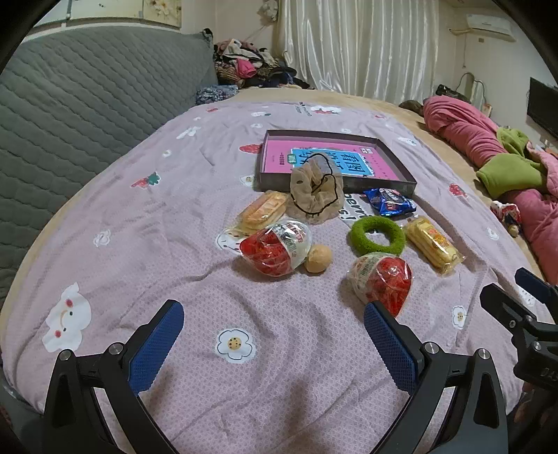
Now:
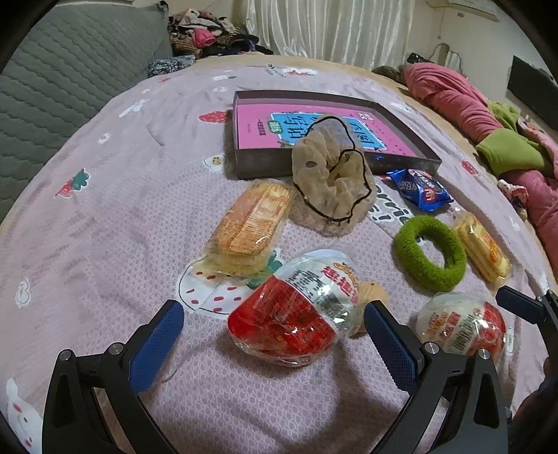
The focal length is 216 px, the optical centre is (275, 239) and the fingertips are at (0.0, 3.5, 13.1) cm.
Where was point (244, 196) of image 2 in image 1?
[260, 197]
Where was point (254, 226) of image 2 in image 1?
[262, 211]
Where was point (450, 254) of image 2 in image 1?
[392, 239]
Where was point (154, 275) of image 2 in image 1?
[204, 232]
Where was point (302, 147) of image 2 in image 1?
[296, 172]
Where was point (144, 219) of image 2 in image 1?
[201, 205]
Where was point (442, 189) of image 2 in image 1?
[404, 201]
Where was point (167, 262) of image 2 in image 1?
[213, 227]
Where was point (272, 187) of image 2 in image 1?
[277, 194]
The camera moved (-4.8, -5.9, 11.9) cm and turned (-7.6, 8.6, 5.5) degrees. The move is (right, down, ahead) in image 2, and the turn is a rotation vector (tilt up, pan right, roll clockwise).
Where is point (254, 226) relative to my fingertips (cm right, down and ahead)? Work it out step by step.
Same point in image 1: (262, 211)
Lens distortion: small
Without the rotation = (262, 211) rotated by (7.6, -8.6, -5.5) degrees = (224, 183)
Disparity in y = 183 − 226 = -43 px
Pixels from centre = 183 − 239 = -56 px
Depth = (focal length × move down − pixels from centre × move ahead) ÷ disparity = (216 × (-5.9) − (-56) × 11.9) ÷ (-43) = (-1274.4 − (-666.4)) ÷ (-43) = -608 ÷ (-43) = 14.1 cm
Right of the camera = (x − centre x) × depth ÷ focal length = (254 − 275) × 14.1 ÷ 216 = -1.4 cm
Down from the camera = (y − centre y) × depth ÷ focal length = (226 − 239) × 14.1 ÷ 216 = -0.8 cm
Offset = (right, down, depth) − fingertips = (-1.4, -0.8, 14.1) − (0.0, 3.5, 13.1) = (-1.4, -4.3, 1.0) cm
Between the fingers? no
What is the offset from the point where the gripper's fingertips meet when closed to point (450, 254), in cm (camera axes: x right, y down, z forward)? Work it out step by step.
Same point in image 1: (392, 239)
Lens distortion: too large to triangulate
Depth by eye ≈ 14.9 cm
Right of the camera ≈ 16.0 cm
Down from the camera ≈ 1.4 cm
Offset = (right, down, depth) − fingertips = (16.0, 1.4, 14.9) − (0.0, 3.5, 13.1) = (16.0, -2.1, 1.8) cm
Between the fingers? no
